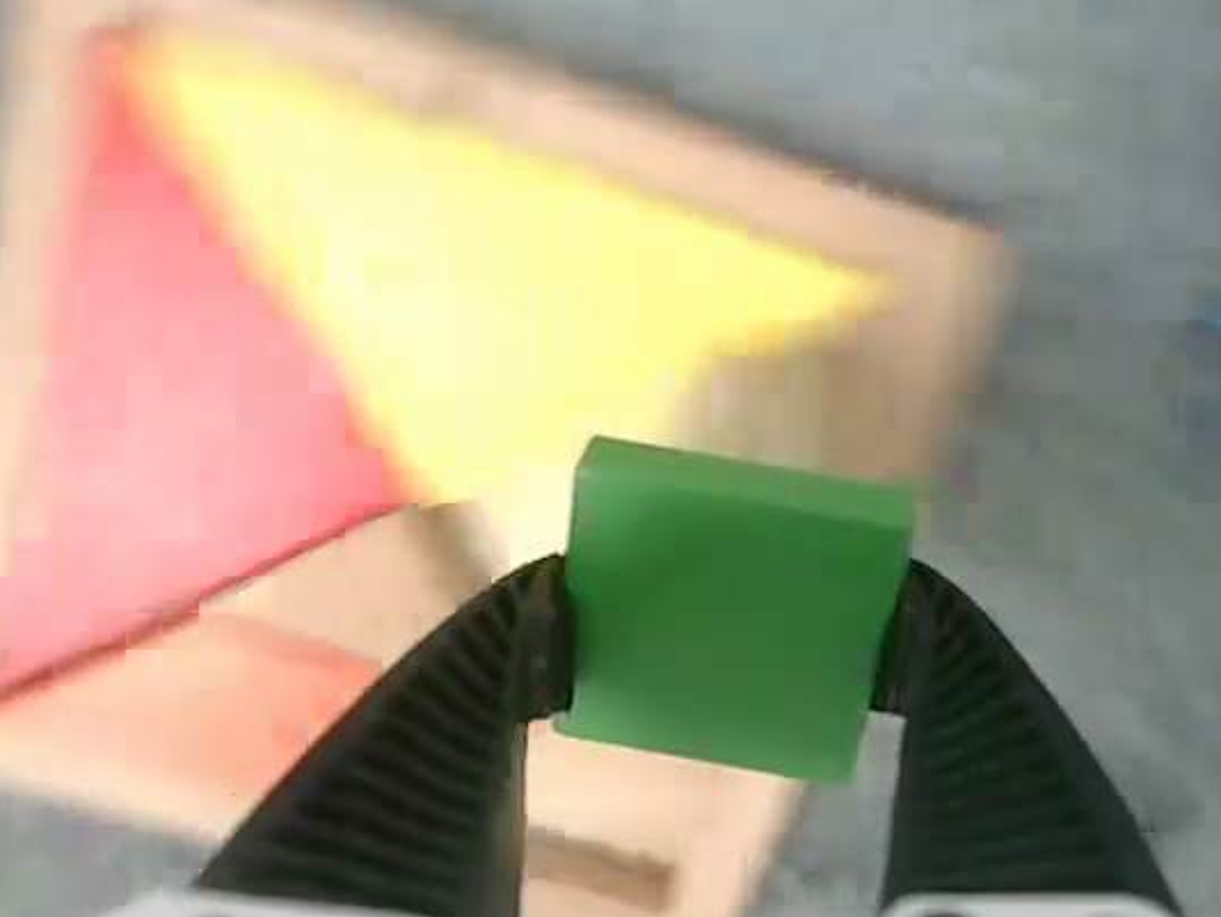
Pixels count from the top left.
Query: What gripper opening do I need for the thick green square @ x=735, y=568 (centimeters)? Just the number.
Result: 3.6
Query: From the camera, how far is the thick green square @ x=735, y=568 (centimeters)? Just the number.
Result: 11.4
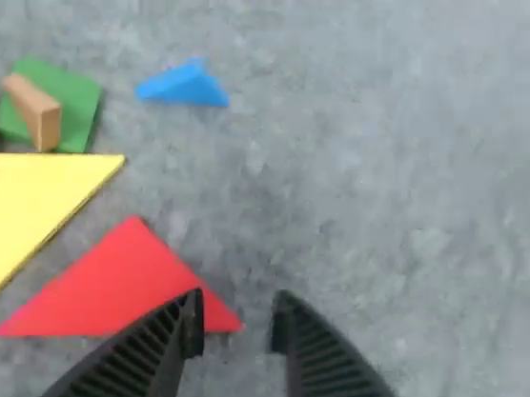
Query: From the camera, how far is the small tan block @ x=32, y=109 (centimeters)? Just the number.
Result: 16.1
